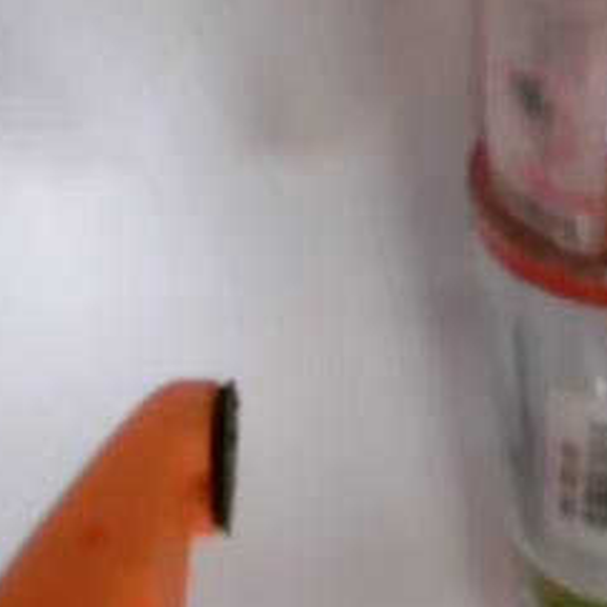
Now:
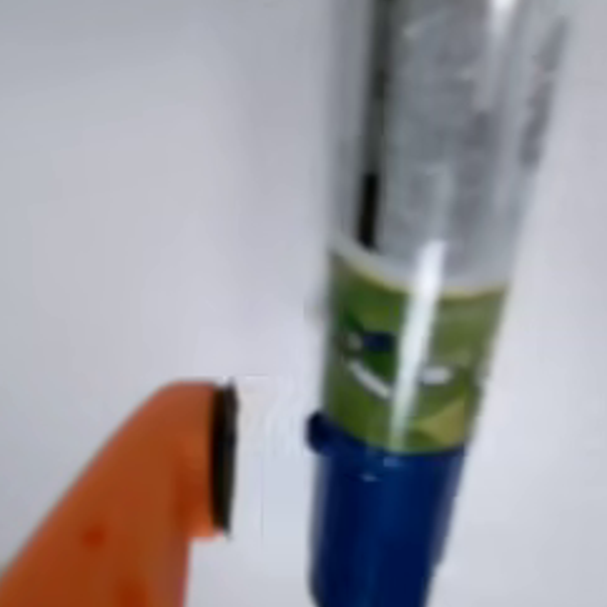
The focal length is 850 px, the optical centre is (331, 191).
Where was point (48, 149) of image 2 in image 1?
out of view
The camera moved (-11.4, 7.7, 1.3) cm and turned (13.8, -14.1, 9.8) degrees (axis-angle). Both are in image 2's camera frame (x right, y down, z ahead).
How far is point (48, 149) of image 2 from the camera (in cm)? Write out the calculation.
Same point in image 1: out of view, so can't triangulate
Depth ≈ 10.9 cm
